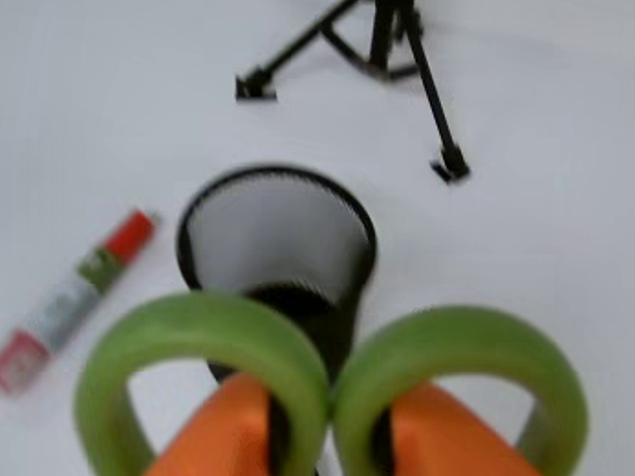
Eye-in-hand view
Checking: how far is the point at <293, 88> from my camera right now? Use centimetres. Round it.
49 cm
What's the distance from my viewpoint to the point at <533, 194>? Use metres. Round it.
0.45 m
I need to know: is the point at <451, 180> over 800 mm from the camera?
no
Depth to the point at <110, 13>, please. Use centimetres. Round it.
53 cm
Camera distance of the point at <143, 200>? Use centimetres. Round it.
42 cm
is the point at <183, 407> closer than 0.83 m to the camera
yes
